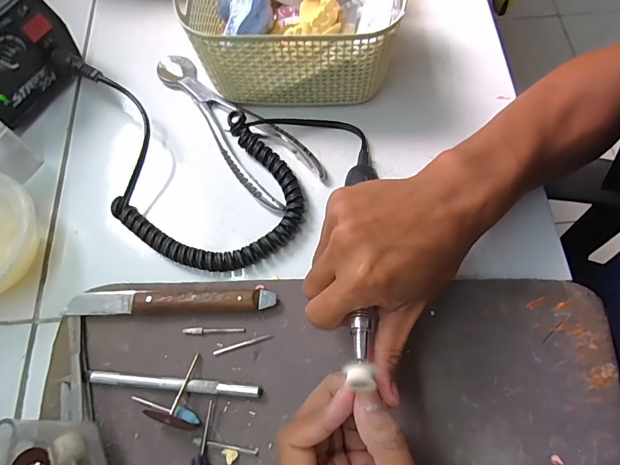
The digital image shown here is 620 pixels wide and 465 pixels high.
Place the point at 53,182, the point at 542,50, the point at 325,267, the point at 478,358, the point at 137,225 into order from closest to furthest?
the point at 325,267
the point at 478,358
the point at 137,225
the point at 53,182
the point at 542,50

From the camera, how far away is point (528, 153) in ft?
0.854

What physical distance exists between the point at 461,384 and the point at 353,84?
0.239 meters

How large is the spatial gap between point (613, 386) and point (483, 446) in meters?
0.098

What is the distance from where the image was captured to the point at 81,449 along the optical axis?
24.1 cm

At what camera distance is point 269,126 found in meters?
0.339

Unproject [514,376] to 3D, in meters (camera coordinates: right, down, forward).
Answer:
(0.137, 0.096, 0.263)

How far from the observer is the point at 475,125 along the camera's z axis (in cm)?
34.7

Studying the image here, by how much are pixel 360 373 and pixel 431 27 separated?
34.1 centimetres

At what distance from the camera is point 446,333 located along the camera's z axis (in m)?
0.273

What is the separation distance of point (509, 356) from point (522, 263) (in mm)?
72

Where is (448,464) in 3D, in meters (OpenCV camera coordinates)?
(0.087, 0.146, 0.244)

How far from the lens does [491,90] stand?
0.361 metres

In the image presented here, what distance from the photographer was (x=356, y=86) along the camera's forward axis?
1.073 ft

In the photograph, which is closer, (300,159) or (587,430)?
(587,430)

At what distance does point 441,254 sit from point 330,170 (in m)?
0.138

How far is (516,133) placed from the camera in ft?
0.885

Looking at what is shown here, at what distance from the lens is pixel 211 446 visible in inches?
10.01

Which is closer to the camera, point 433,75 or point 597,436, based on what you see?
point 597,436

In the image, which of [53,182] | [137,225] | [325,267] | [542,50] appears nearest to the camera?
[325,267]

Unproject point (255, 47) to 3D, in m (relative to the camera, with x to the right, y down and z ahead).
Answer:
(-0.039, -0.133, 0.291)

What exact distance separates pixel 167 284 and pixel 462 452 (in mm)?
233
